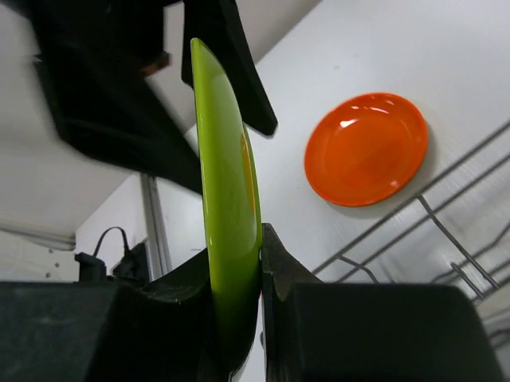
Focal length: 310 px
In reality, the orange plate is 0.149 meters wide.
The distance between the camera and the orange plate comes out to 0.388 meters.
